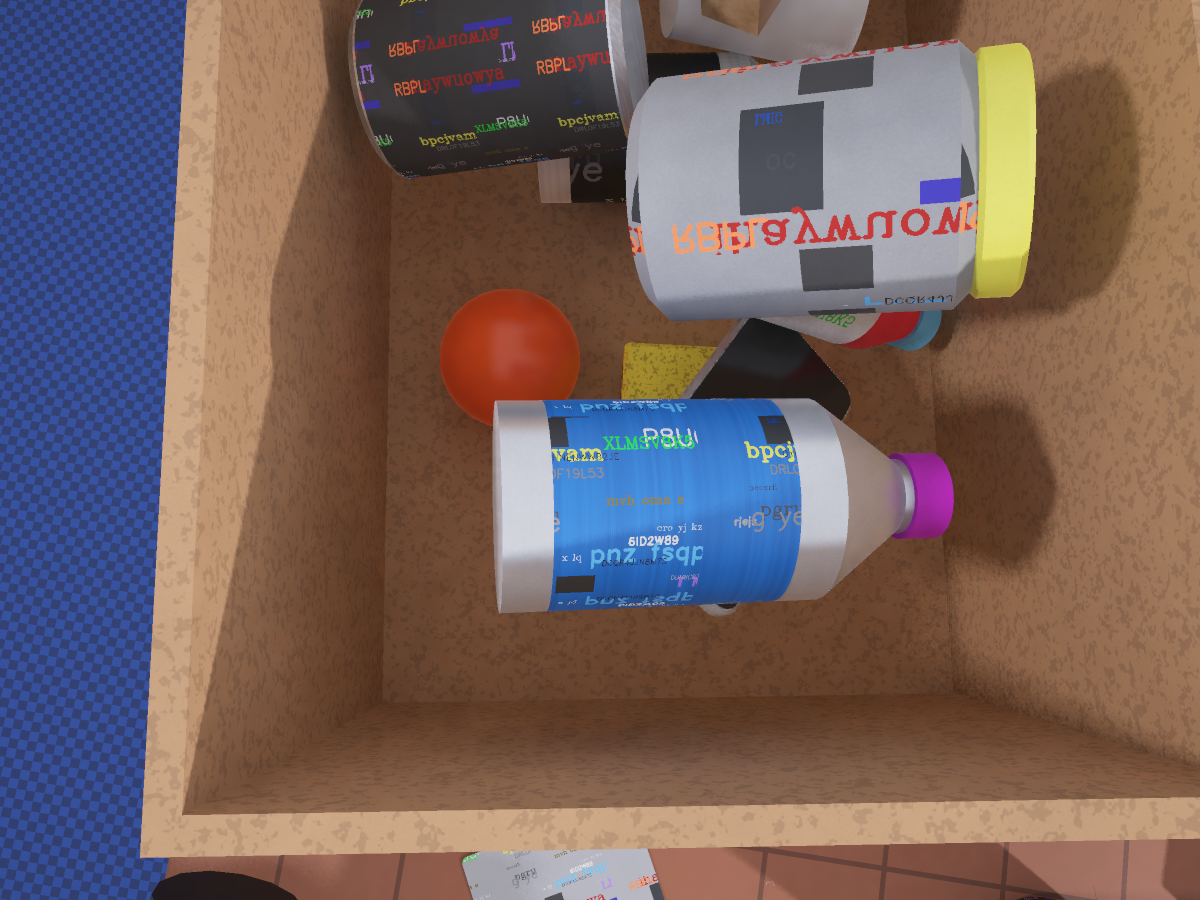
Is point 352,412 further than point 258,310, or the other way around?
point 352,412

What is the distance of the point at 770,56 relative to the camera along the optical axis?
1.375 feet

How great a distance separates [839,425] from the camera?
294mm

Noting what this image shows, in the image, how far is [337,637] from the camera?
0.368 metres

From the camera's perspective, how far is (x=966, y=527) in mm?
427

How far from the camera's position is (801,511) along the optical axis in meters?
0.276

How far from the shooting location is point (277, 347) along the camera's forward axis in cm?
30.3

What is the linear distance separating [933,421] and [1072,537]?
0.141m

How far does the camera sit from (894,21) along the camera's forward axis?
49.7cm

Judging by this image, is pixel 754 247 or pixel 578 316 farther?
pixel 578 316

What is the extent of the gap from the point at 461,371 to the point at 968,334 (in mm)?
235

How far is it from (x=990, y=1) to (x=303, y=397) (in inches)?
13.15

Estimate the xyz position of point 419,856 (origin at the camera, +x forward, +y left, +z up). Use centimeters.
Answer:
(43.6, 8.7, -19.5)

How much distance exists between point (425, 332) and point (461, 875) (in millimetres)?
268

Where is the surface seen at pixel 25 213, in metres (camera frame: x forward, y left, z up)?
(1.420, 0.900, 0.370)

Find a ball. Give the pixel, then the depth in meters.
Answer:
(508,352), 0.401 meters

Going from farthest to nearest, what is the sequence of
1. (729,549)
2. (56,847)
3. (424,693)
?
(56,847)
(424,693)
(729,549)

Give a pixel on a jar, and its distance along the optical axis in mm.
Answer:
[835,183], 270 mm

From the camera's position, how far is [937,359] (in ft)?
1.508
